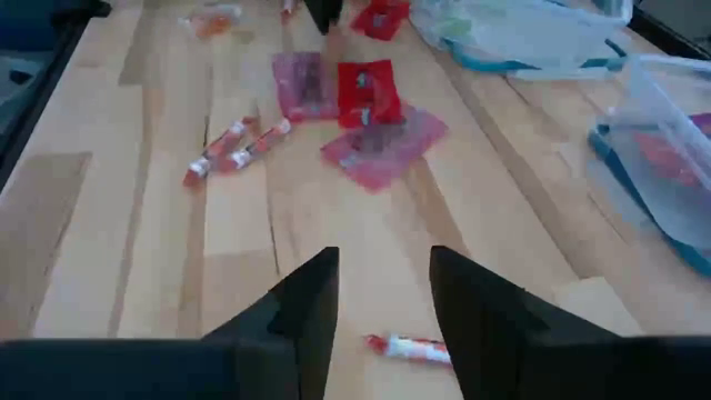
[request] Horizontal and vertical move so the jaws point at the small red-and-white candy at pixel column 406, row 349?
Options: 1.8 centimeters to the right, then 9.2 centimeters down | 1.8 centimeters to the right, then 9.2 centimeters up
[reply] 1.8 centimeters to the right, then 9.2 centimeters down
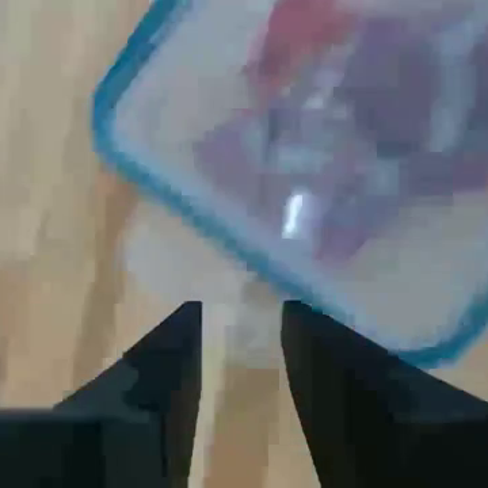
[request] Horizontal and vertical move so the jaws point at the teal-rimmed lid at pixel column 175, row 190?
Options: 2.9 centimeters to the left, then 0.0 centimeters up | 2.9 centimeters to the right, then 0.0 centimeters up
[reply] 2.9 centimeters to the left, then 0.0 centimeters up
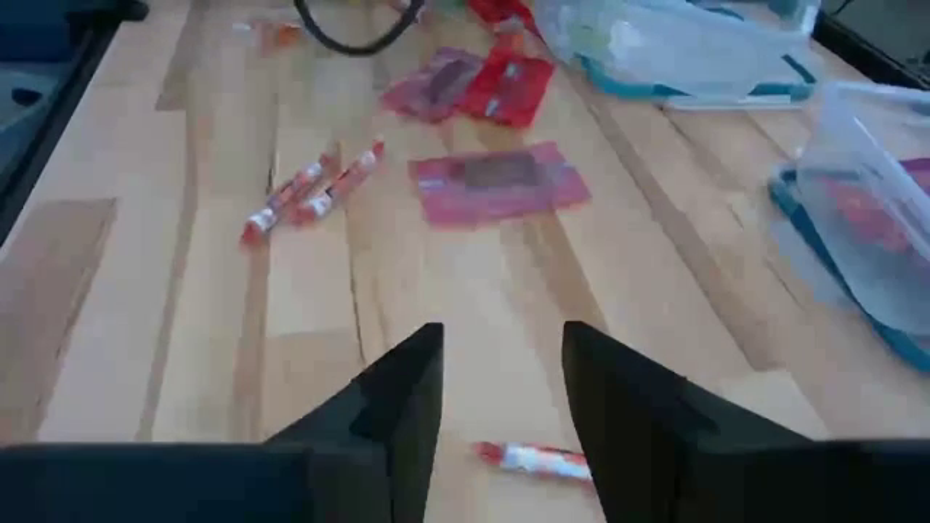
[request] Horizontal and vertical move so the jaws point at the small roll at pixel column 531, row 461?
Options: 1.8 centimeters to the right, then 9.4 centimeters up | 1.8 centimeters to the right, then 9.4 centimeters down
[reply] 1.8 centimeters to the right, then 9.4 centimeters down
